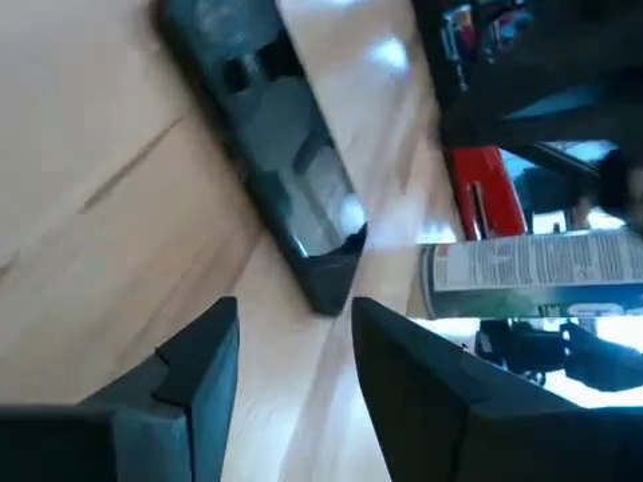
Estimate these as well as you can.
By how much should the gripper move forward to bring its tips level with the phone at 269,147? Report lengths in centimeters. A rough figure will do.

about 7 cm

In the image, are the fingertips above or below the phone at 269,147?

below

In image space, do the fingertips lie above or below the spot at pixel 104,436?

above

